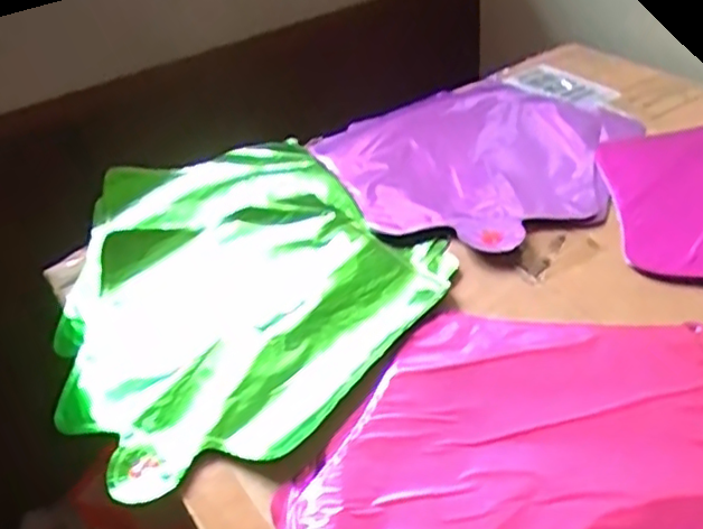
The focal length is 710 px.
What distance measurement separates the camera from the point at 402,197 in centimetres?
53.9

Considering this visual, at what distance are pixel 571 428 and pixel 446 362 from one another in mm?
78

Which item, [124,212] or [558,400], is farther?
[124,212]

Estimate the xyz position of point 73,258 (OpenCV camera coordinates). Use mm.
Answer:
(-221, -5, 561)

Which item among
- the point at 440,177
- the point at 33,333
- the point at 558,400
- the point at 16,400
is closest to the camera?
the point at 558,400

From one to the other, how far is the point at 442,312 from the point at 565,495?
0.14 meters

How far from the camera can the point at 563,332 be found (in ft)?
1.36

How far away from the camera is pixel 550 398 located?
0.38m

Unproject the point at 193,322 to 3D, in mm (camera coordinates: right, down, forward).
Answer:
(-111, 40, 494)

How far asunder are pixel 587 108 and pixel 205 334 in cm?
40.8

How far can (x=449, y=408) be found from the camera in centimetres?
37.9

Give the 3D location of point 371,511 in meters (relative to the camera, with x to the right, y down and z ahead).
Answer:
(0.009, 0.117, 0.334)

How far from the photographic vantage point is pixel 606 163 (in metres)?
0.57

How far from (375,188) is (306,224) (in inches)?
2.60

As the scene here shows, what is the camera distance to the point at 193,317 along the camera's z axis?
49.4 centimetres

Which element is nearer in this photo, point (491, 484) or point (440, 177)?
point (491, 484)

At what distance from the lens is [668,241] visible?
47.8 centimetres

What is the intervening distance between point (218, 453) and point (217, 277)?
165 millimetres

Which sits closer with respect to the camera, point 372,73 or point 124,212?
point 124,212

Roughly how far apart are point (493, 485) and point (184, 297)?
0.26 meters

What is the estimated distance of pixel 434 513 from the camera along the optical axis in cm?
32.9

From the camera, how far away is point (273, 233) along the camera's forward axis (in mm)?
530

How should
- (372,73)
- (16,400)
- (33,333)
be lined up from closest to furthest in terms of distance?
(33,333) → (16,400) → (372,73)
